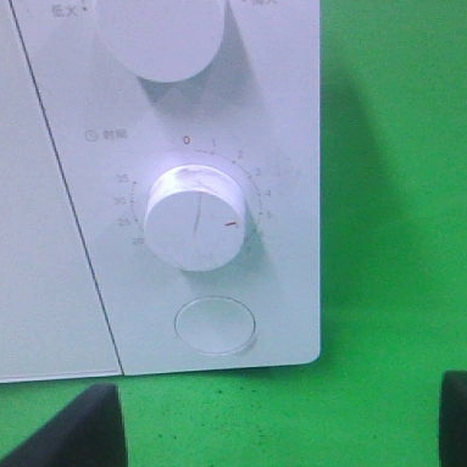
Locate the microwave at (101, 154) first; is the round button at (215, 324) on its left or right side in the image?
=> right
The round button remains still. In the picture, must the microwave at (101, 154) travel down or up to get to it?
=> down
